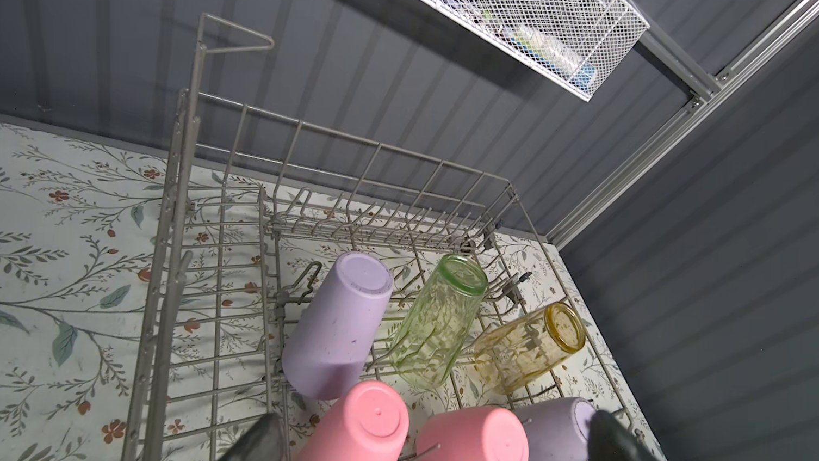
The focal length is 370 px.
(1) Lateral offset direction of the pink plastic tumbler at pixel 349,455 relative to the TCP: left or right? Answer in a sentence.
Solution: I'm going with left.
(2) Estimate how far the lilac plastic tumbler at pixel 331,339 sits to the left or right of the gripper tips. Report lengths in inches. A rough figure will do. Answer in a sentence.
Solution: It comes to 4 inches left.
(3) Ignoring left-right and up-down, how far ahead of the fingers along the tool axis is the lilac plastic tumbler at pixel 331,339? Report lengths in inches. A rough figure will do. Tell me briefly.
Solution: Close to 8 inches.
(4) tcp to the pink plastic tumbler at pixel 349,455 along the approach axis, how far
Report lengths in inches. A rough figure will do. Tell me briefly.
Solution: Approximately 4 inches.
